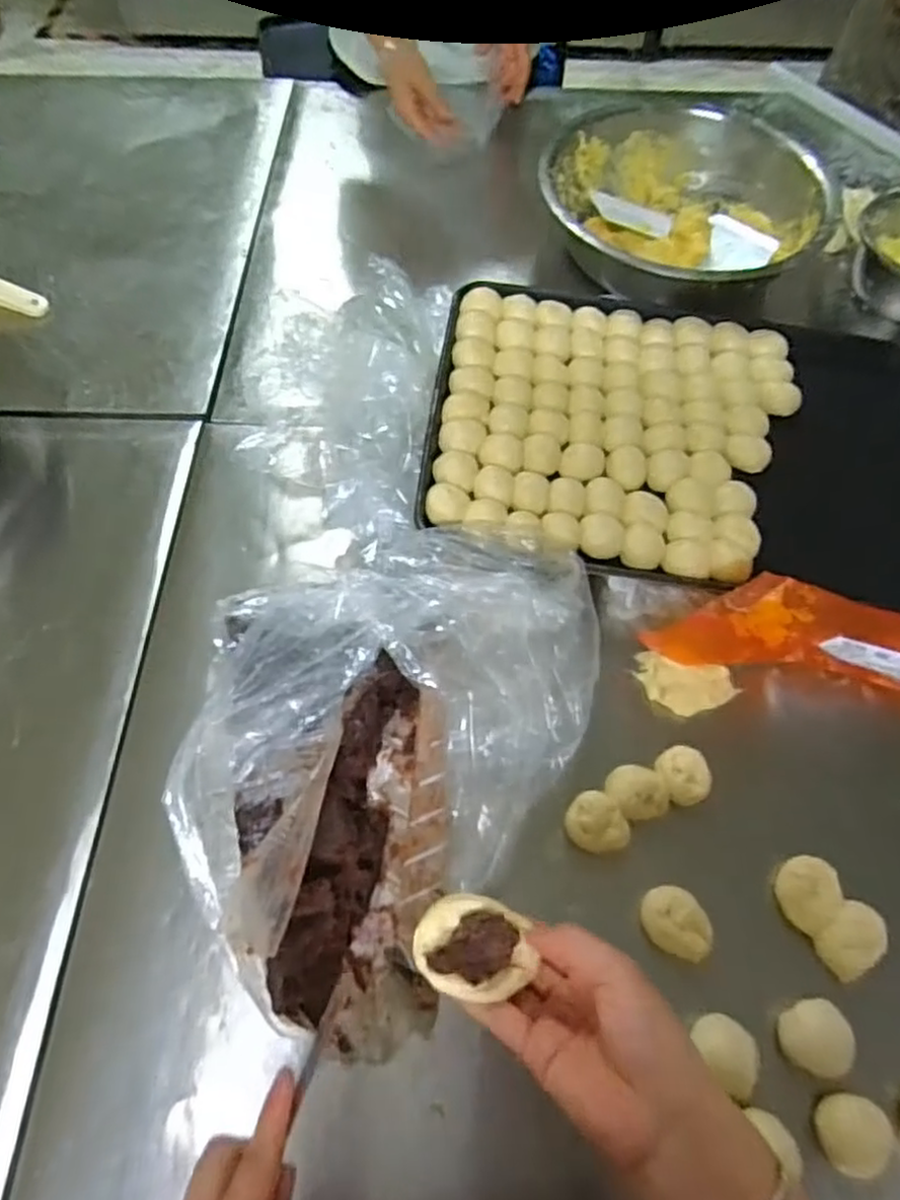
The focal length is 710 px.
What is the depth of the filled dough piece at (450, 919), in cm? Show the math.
Opposite edges: (411, 957), (540, 958)
True span ≈ 7.4 cm
Apparent span = √((540 − 411)² + (958 − 957)²) = 129 px
Depth = focal length × true span / apparent span = 710 × 7.4 / 129 = 40.7 cm
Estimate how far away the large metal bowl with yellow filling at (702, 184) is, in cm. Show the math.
Opposite edges: (540, 191), (836, 191)
True span ≈ 40.7 cm
Apparent span = 836 − 540 = 296 px
Depth = focal length × true span / apparent span = 710 × 40.7 / 296 = 97.6 cm
